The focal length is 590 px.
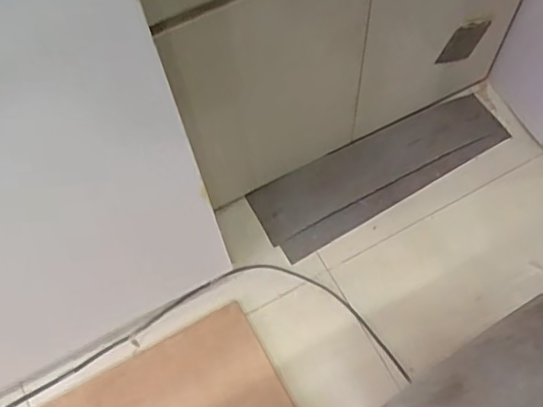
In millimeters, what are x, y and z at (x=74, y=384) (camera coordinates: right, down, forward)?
(-356, 327, 1076)

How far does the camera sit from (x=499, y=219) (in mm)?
1195

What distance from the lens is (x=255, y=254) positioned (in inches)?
45.66

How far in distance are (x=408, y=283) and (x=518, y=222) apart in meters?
0.272

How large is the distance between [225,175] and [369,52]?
35.6 cm

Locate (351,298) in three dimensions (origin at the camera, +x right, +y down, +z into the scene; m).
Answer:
(0.153, 0.183, 1.120)

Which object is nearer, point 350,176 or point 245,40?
point 245,40

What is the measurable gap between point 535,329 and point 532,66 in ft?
2.051

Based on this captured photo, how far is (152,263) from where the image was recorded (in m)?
0.927

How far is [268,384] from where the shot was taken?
1040 millimetres

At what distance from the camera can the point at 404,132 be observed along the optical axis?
4.162ft

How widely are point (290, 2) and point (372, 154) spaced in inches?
20.34

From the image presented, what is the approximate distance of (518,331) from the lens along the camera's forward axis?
2.694 ft

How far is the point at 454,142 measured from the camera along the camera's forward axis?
1268 millimetres

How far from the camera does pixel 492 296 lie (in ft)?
3.671

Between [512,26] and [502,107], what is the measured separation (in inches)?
7.67

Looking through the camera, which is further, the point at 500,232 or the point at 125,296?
the point at 500,232

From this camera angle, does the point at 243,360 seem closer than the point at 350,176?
Yes

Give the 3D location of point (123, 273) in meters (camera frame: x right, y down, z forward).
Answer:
(-0.227, 0.108, 0.915)

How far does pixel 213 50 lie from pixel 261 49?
0.287ft

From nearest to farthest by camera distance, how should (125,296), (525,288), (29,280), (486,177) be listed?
(29,280)
(125,296)
(525,288)
(486,177)

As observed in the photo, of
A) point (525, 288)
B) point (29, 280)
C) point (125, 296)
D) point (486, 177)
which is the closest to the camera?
point (29, 280)

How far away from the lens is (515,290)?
3.668ft
